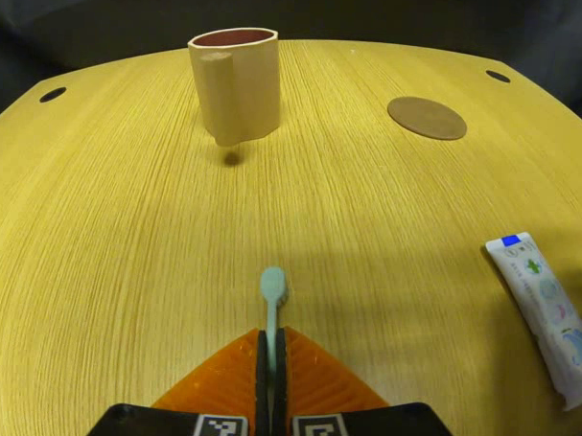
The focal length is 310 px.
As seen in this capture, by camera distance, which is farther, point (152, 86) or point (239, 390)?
point (152, 86)

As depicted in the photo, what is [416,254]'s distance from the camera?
0.179m

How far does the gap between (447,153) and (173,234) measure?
0.238 meters

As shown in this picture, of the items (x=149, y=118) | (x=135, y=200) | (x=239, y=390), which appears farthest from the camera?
(x=149, y=118)

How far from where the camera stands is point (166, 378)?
12.8 centimetres

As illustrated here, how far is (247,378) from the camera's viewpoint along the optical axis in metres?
0.099

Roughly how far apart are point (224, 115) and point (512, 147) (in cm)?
29.2

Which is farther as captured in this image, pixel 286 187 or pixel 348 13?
pixel 348 13

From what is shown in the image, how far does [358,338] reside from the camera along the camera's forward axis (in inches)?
5.73

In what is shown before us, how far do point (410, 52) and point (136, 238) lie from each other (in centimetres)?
53.9

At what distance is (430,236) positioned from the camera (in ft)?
0.618

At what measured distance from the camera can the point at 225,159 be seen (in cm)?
23.9

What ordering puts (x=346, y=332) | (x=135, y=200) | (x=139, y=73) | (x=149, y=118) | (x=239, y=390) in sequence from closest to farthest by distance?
1. (x=239, y=390)
2. (x=346, y=332)
3. (x=135, y=200)
4. (x=149, y=118)
5. (x=139, y=73)

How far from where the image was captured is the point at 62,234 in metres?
0.185

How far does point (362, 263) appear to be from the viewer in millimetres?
176

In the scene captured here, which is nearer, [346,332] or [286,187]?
[346,332]

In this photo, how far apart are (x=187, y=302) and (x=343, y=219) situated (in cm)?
11.3

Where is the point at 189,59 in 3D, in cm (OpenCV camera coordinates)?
(-16.0, -28.7, 41.0)

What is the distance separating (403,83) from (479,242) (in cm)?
26.7

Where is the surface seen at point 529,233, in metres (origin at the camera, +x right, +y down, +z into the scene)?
(0.187, 0.015, 0.186)

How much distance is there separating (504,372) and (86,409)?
23.5cm

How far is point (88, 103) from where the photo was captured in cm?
32.7

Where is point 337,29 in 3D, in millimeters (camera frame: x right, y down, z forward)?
(90, -392, 459)
